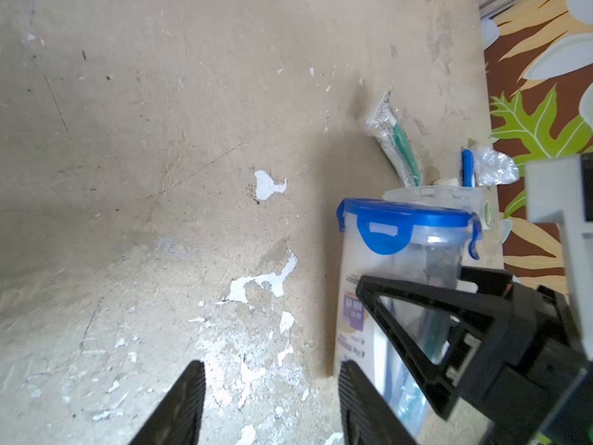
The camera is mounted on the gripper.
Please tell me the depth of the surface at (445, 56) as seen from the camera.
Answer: Somewhere near 43.9 centimeters.
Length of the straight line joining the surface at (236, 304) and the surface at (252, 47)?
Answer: That's roughly 17.5 centimeters.
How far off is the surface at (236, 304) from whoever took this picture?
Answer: Maybe 18.3 centimeters.
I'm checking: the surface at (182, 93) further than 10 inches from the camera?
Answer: nope
